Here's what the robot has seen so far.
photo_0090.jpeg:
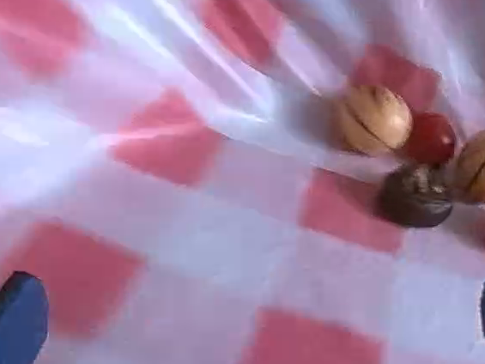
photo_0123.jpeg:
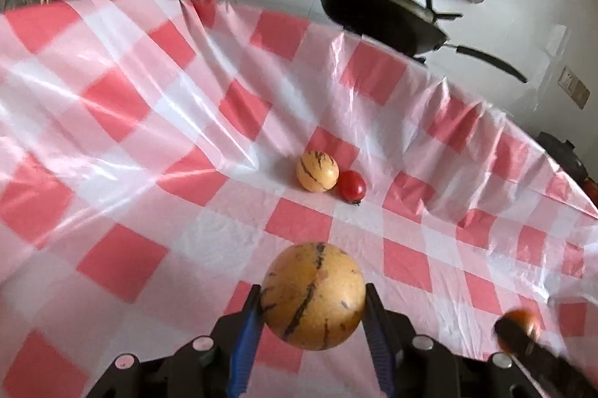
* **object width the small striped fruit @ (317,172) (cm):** 4.6
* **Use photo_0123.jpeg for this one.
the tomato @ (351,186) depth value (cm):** 30.1
